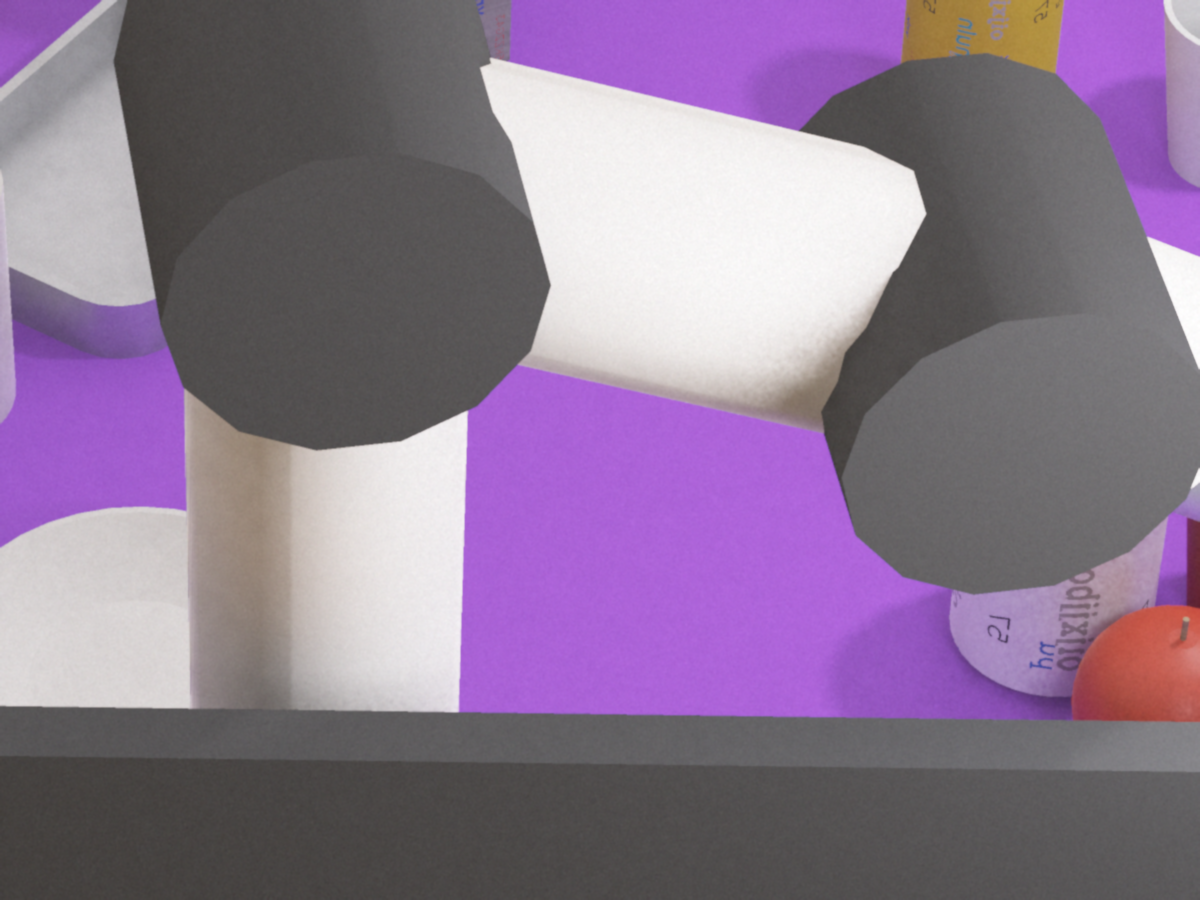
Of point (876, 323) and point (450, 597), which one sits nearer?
point (876, 323)

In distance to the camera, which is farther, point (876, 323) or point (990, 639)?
point (990, 639)

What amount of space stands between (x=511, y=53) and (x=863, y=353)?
33.55 inches

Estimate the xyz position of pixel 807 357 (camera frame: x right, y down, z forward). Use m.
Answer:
(0.058, -0.026, 1.433)

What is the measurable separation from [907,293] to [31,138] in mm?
849

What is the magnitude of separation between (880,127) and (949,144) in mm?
24

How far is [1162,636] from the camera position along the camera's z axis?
1.902 m

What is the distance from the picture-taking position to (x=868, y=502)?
143.9 cm

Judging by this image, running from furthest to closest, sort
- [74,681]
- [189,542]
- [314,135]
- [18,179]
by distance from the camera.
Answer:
[18,179]
[74,681]
[189,542]
[314,135]

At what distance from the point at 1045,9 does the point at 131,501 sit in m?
0.440

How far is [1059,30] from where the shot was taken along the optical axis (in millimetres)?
2170

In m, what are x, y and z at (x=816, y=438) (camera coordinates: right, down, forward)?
(0.088, -0.005, 2.079)

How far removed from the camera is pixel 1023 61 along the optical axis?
2.157 metres

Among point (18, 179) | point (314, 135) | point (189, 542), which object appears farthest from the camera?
point (18, 179)

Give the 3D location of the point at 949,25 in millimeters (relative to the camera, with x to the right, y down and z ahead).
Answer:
(147, -179, 2145)

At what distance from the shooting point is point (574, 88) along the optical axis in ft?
4.700

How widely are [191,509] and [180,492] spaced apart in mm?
535

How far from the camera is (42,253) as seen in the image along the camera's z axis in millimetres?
2144

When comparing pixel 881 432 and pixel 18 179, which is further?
pixel 18 179

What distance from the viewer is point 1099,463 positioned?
1.445 metres

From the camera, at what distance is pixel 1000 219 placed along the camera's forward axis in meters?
1.432

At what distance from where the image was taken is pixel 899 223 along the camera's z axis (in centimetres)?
143.6

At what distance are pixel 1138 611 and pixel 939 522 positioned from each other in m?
0.490
